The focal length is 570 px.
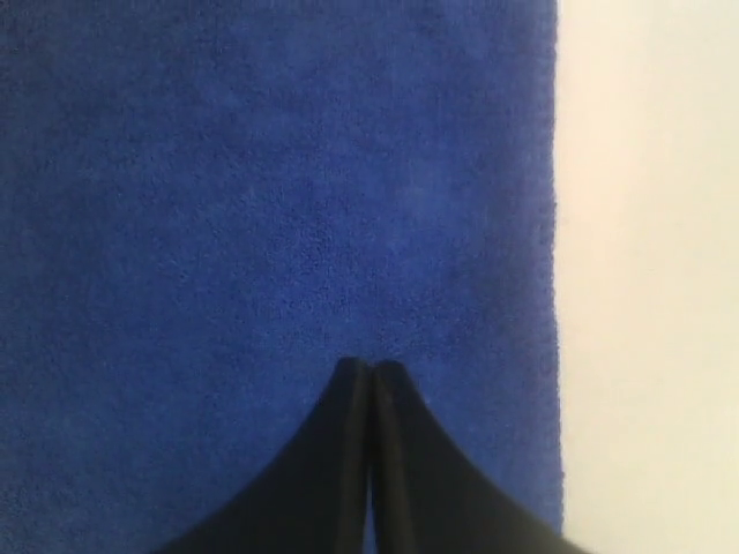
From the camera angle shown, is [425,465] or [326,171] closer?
[425,465]

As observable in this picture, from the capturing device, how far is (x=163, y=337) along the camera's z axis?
0.172 meters

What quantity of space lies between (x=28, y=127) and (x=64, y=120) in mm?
10

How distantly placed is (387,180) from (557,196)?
5.2 cm

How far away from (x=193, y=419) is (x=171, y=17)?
0.118 m

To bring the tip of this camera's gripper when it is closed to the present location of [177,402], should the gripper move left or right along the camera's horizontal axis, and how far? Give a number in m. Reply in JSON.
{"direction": "left", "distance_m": 0.057}

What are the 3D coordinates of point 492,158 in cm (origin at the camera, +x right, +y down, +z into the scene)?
(3.6, -2.8, 16.6)

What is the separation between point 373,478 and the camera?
9.7 cm

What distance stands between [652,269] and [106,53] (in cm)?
17.2

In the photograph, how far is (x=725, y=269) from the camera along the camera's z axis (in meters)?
0.173

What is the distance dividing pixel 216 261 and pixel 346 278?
0.039 metres

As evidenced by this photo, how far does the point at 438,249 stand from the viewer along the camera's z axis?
16.9 centimetres

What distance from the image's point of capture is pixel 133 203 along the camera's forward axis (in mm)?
168

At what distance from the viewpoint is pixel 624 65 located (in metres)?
0.168

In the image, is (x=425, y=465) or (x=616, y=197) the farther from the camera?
(x=616, y=197)

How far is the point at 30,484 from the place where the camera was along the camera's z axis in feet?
0.576

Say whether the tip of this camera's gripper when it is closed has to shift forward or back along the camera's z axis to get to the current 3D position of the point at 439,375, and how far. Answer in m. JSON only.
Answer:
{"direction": "forward", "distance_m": 0.052}

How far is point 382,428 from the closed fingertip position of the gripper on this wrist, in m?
0.032

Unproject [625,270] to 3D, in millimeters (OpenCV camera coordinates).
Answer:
(78, 5, 174)

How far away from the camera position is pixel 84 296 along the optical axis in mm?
170

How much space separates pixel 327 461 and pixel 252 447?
105mm

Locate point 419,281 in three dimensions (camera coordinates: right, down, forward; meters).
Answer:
(0.015, 0.008, 0.170)

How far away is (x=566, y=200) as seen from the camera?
0.172m

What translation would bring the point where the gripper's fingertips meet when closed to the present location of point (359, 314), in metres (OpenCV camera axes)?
(-0.002, -0.014, 0.051)
